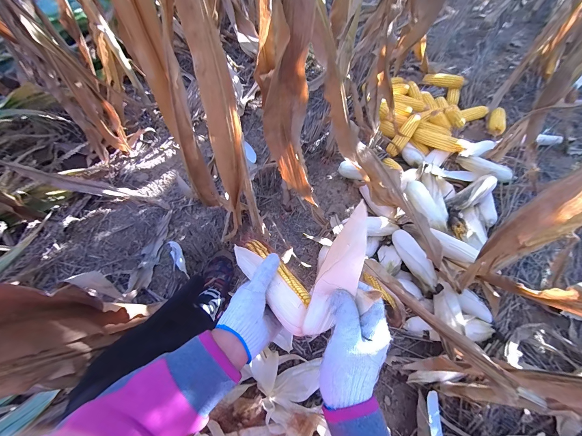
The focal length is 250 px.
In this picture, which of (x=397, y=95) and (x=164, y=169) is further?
(x=397, y=95)

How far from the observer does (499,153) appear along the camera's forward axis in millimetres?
933

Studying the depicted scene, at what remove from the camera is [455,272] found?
0.69m

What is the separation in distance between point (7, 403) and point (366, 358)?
0.87 metres

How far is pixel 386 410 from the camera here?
0.64 metres

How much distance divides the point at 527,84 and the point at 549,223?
1.26 meters

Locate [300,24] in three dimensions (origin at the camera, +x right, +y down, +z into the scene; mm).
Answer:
(13, -284, 369)

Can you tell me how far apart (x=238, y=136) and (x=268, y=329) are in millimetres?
279

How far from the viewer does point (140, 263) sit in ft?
2.55

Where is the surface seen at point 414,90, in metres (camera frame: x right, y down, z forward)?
(0.576, -0.599, 1.178)

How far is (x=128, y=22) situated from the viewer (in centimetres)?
32.1

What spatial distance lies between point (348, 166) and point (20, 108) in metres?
1.14

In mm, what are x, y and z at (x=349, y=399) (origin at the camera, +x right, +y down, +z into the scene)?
(59, 183, 254)

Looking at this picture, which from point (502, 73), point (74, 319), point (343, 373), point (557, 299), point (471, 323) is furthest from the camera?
point (502, 73)

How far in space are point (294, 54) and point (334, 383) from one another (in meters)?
0.46

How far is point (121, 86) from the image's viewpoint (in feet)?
3.08

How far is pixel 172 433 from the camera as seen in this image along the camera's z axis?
9.82 inches

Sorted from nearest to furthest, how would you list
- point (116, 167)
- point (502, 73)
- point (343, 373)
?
point (343, 373) < point (116, 167) < point (502, 73)

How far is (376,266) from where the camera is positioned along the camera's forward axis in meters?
0.65

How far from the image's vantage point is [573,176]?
0.35 meters

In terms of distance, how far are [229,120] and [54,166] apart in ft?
2.80

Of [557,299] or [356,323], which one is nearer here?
[356,323]
